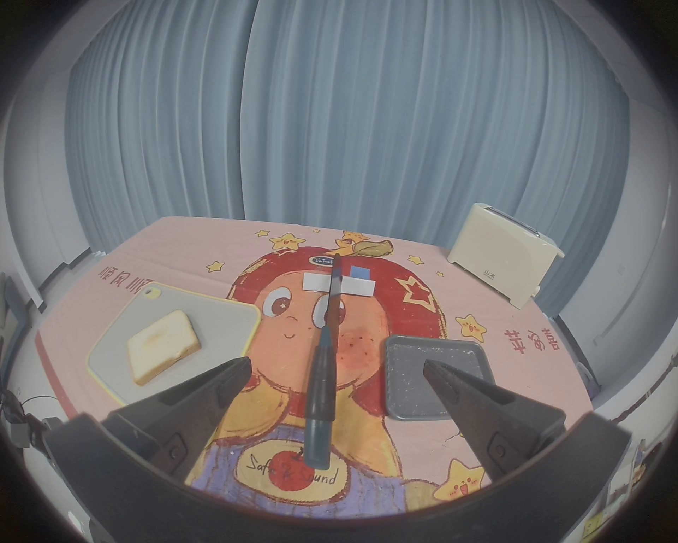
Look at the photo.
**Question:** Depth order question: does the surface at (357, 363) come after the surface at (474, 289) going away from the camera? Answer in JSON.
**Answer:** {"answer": false}

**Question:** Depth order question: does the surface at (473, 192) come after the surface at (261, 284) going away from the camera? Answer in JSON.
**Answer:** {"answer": true}

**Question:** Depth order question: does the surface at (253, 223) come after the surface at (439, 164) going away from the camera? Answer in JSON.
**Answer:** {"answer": false}

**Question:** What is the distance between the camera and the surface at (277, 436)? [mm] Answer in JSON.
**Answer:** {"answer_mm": 132}

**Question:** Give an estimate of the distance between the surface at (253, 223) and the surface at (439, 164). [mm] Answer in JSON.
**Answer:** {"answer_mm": 858}

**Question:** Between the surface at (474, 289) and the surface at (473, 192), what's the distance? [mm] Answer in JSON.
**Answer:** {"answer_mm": 751}

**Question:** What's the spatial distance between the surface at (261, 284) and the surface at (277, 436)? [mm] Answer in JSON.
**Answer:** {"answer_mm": 223}

